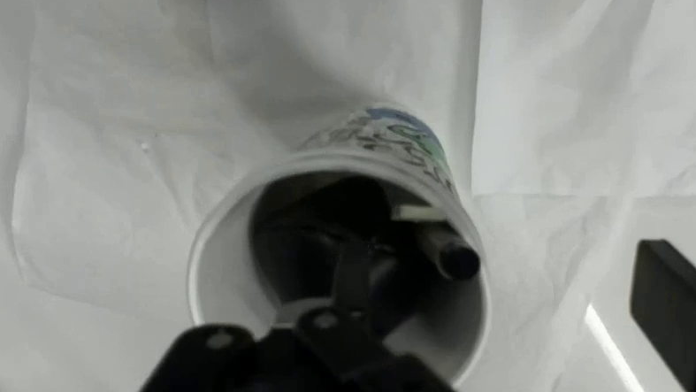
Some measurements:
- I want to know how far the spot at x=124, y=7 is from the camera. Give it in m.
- Around 0.293 meters
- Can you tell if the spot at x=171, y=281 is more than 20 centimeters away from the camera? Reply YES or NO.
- YES
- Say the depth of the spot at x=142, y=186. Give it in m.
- Around 0.326 meters
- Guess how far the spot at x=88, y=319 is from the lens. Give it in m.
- Around 0.362 meters
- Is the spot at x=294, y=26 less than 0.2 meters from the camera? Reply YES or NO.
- NO
